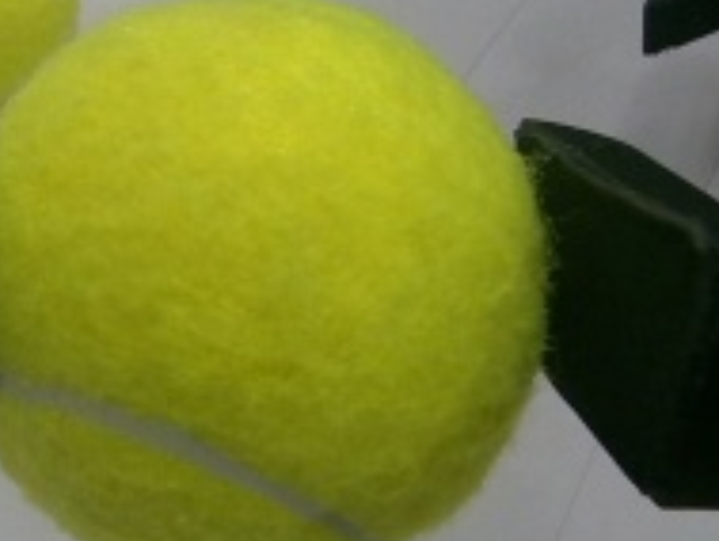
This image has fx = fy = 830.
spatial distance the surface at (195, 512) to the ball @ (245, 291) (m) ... 0.024
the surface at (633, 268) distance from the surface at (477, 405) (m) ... 0.022
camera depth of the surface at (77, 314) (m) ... 0.080
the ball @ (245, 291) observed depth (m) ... 0.079
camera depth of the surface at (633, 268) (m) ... 0.094
